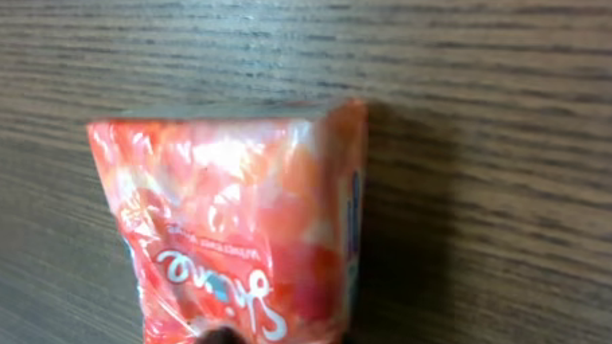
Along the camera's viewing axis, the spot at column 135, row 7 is 111 millimetres out.
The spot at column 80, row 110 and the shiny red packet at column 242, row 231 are 85 millimetres apart.
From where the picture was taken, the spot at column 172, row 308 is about 87 millimetres away.
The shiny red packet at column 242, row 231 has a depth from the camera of 73 millimetres.
